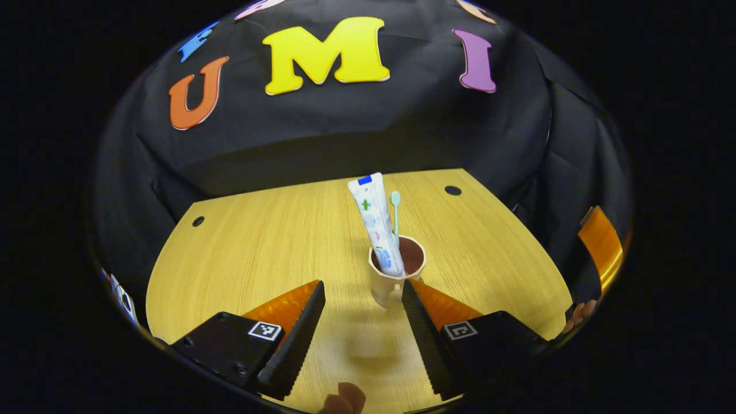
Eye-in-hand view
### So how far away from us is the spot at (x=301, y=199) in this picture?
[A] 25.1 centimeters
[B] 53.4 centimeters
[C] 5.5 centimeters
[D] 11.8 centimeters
B

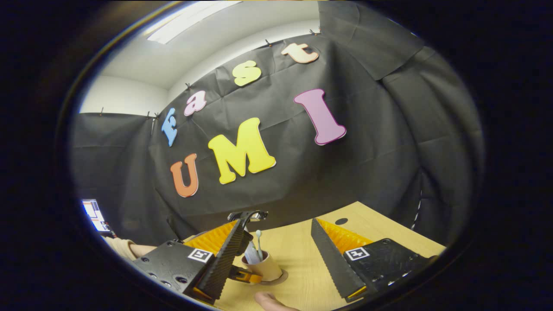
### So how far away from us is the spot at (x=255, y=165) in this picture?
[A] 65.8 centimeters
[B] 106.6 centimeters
A

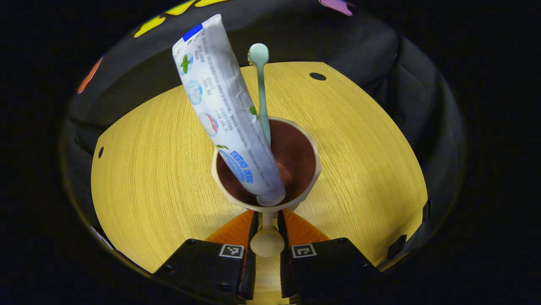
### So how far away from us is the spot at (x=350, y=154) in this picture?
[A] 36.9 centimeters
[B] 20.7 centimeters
B

